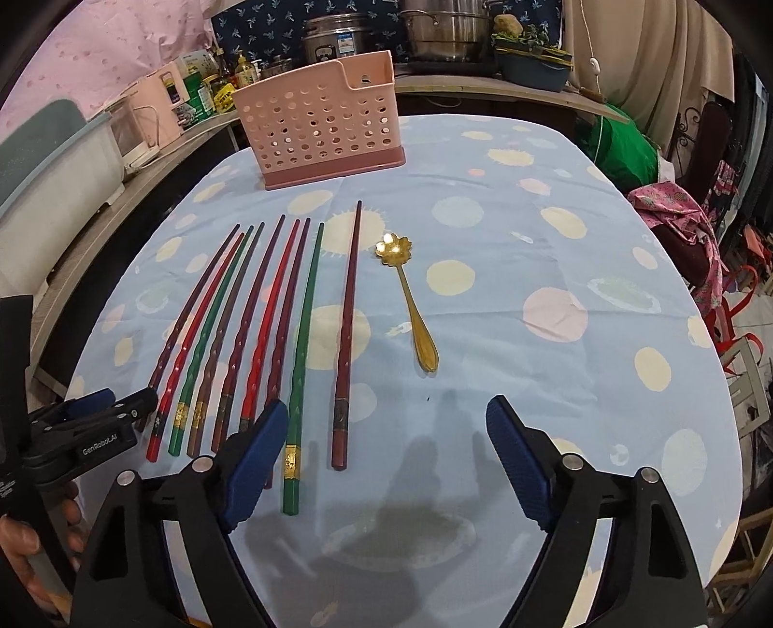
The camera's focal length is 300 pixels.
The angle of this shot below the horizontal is 53 degrees.
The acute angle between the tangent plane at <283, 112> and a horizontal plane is 89 degrees.
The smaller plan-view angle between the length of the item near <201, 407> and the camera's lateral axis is 73 degrees.
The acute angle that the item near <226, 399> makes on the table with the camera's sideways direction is 74 degrees.
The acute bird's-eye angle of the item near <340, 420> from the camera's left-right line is 87 degrees.
